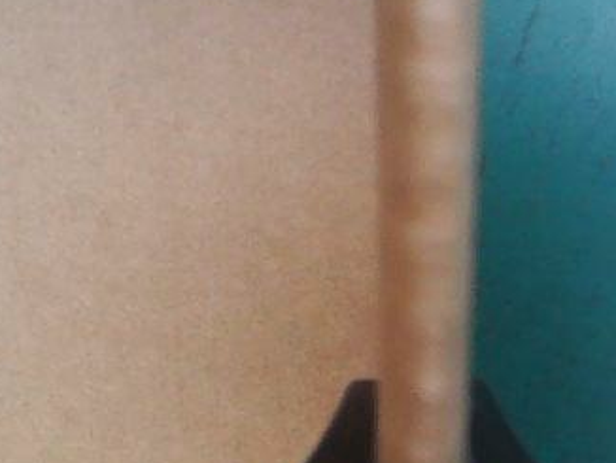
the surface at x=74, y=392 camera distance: 7.6 inches
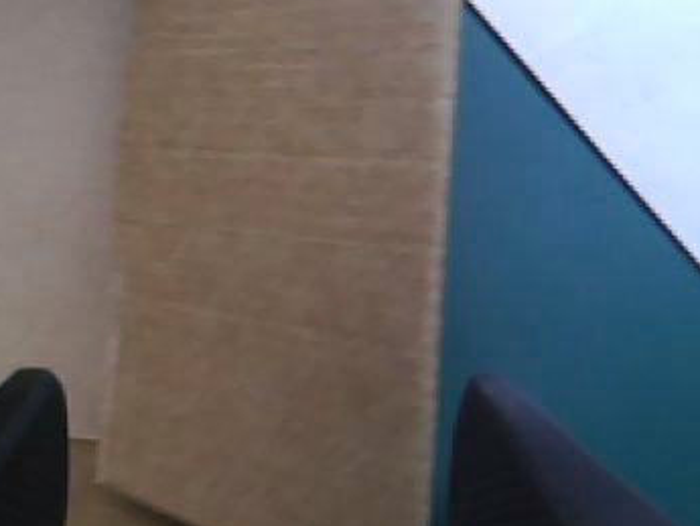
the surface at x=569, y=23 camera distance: 12.1 inches
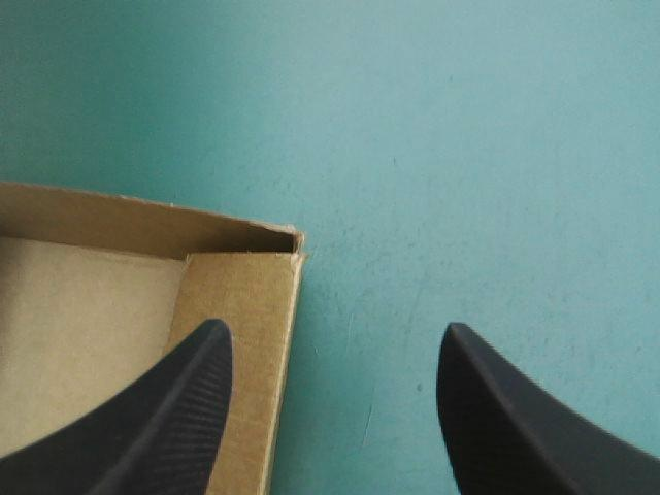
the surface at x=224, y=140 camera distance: 15.7 inches
